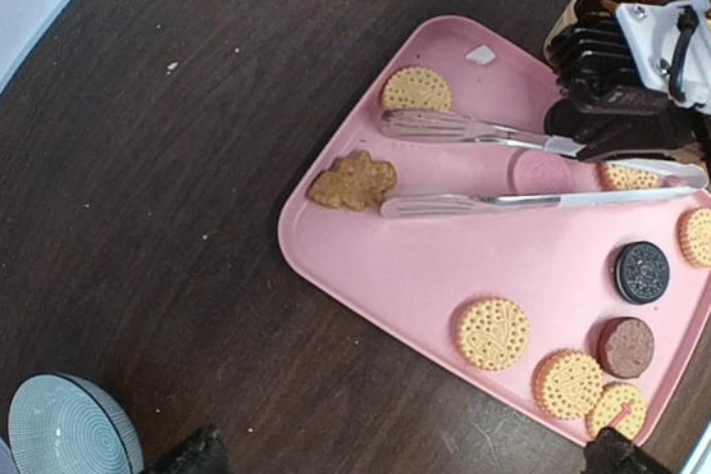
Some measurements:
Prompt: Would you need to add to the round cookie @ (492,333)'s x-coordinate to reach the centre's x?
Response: No.

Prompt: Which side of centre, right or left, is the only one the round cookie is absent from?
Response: Left.

